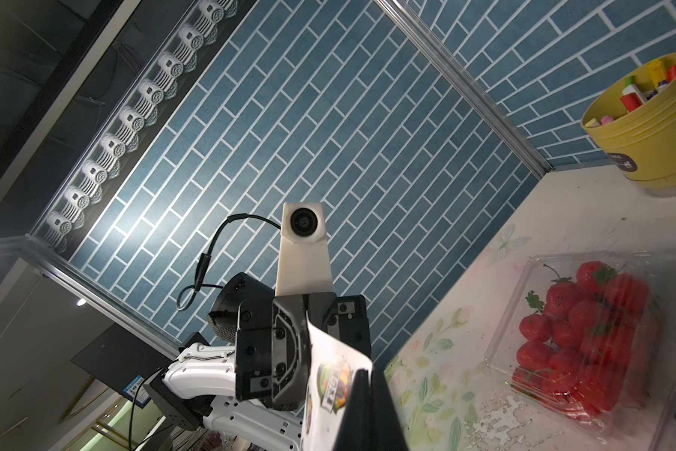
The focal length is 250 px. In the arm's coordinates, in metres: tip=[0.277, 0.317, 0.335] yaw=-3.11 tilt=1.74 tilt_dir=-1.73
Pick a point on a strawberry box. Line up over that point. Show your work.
Strawberry box: pixel (574, 343)
Going straight down, the gripper lands: below the image
Error right in the image ≈ 0.084 m
Error up in the image ≈ 0.198 m
Image right, in the arm's axes = (cos(yaw), sin(yaw)) = (cos(-3.11), sin(-3.11)) = (-1.000, -0.032)
Image up, in the arm's axes = (-sin(yaw), cos(yaw)) = (0.032, -1.000)
Move = error right × image right + error up × image up = 0.084 × (-1.000, -0.032) + 0.198 × (0.032, -1.000) = (-0.078, -0.201) m
Goal = tip + move = (0.277, 0.317) + (-0.078, -0.201) = (0.199, 0.116) m
Length of the move = √((-0.078)² + (-0.201)²) = 0.216 m
Lined up to begin with (within 0.02 m)? 0.216 ≥ 0.02, so no
